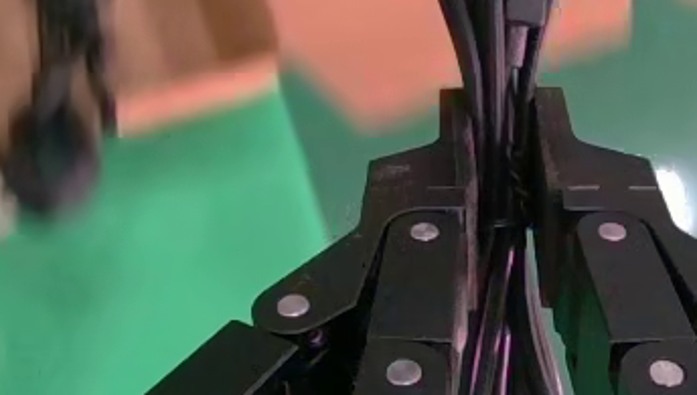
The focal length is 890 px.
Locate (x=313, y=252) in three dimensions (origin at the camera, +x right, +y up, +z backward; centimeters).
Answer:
(-1.7, -2.8, -47.3)

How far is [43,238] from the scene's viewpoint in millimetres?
406

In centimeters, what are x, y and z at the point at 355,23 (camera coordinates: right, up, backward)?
(0.4, 8.0, -40.4)

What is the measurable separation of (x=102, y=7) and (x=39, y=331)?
148 millimetres

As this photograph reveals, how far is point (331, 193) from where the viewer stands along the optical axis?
19.13 inches

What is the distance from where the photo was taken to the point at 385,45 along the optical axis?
0.402m

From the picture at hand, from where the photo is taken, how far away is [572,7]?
391mm

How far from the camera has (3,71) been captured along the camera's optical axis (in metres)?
0.407

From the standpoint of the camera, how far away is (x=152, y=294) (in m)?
0.426

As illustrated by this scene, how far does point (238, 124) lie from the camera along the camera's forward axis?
0.463 metres

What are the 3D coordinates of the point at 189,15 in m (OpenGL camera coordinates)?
(-0.079, 0.092, -0.451)

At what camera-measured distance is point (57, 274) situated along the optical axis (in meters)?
0.406

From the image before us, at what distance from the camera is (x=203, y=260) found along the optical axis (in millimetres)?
442
